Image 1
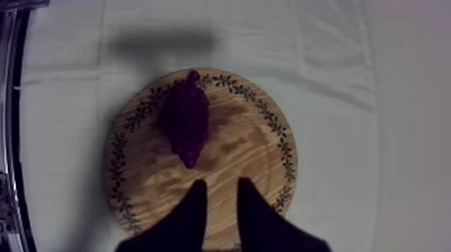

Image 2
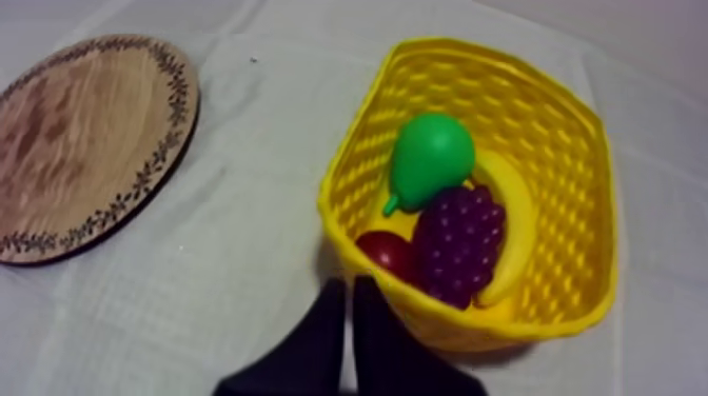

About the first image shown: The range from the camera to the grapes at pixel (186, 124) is 328 mm.
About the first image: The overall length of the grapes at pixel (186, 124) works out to 113 mm.
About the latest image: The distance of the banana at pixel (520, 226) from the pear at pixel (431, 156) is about 91 mm.
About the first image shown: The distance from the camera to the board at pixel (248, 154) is 407 mm.
